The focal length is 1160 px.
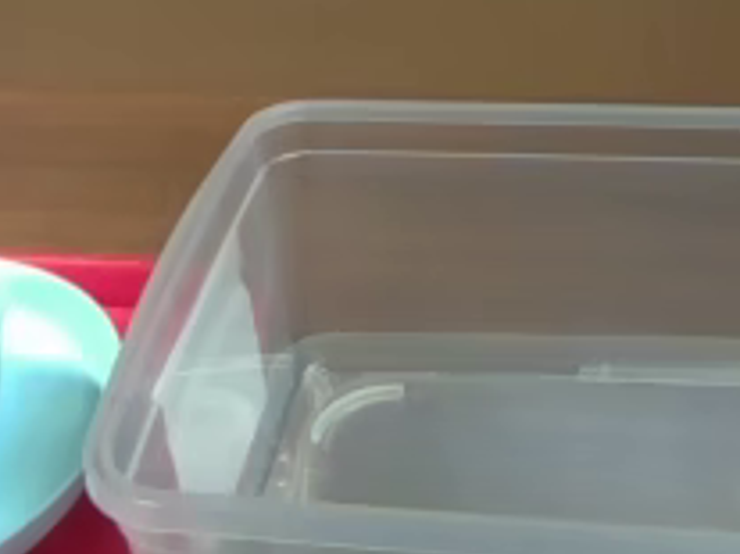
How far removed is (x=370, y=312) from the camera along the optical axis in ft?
1.368

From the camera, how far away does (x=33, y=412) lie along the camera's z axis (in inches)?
15.47

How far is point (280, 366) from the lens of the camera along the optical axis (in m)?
0.392

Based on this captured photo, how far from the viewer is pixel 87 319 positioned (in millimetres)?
419

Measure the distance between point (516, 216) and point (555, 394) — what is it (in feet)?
0.215

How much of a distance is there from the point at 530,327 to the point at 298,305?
8.3cm

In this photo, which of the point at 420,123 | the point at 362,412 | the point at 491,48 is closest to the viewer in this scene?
the point at 420,123

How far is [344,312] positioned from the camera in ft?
1.369

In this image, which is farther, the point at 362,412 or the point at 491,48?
the point at 491,48

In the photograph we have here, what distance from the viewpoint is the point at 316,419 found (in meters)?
0.398

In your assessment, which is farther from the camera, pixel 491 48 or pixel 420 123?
pixel 491 48

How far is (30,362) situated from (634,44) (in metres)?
0.343

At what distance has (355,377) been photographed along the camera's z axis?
414mm

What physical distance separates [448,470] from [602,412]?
58 mm

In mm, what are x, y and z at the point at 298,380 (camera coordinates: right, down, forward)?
(-25, 35, 408)

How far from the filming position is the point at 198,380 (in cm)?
29.5

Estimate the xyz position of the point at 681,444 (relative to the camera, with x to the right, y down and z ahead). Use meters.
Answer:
(0.100, 0.053, 0.382)

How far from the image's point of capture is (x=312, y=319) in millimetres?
416

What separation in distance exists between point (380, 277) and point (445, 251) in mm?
25

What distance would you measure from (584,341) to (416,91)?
242mm

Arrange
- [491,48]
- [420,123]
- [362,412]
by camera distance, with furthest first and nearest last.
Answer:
[491,48] > [362,412] > [420,123]

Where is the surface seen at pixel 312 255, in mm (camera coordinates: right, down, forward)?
(-19, -8, 397)
